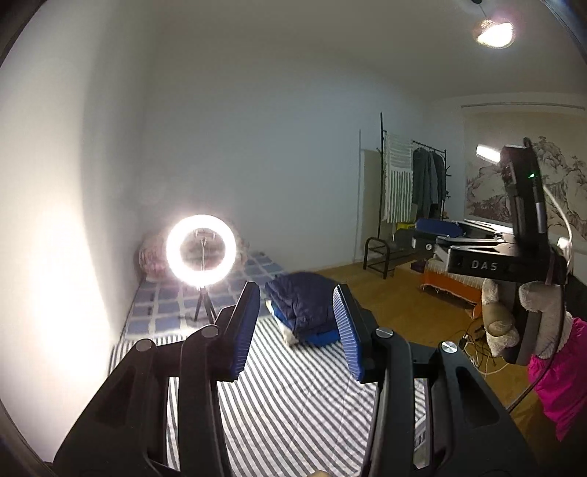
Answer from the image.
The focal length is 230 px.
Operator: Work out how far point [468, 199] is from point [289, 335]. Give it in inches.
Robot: 129.4 in
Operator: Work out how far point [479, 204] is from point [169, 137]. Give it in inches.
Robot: 149.7 in
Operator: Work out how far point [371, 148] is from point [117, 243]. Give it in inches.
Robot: 101.8 in
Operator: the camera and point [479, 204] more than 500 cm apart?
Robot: no
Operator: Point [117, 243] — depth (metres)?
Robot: 0.949 m
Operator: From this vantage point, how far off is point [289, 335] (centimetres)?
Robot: 76.8 cm
